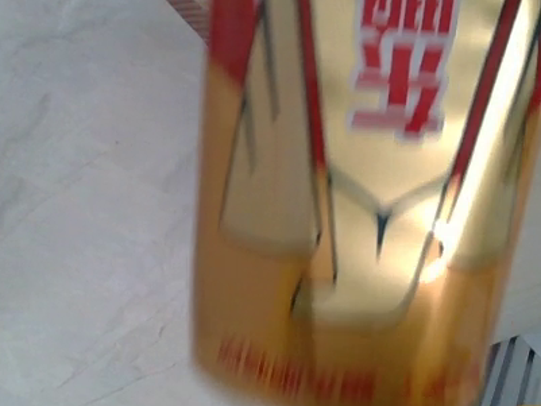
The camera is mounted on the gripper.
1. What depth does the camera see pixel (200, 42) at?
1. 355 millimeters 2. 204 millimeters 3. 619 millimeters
3
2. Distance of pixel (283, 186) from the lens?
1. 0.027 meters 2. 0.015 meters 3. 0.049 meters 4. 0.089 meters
4
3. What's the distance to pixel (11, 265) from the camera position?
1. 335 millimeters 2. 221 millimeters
1
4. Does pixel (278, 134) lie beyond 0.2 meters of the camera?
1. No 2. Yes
1
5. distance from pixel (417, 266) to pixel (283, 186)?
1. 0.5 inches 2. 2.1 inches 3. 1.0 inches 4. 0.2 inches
3
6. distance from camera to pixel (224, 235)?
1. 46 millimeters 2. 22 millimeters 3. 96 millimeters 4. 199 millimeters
3
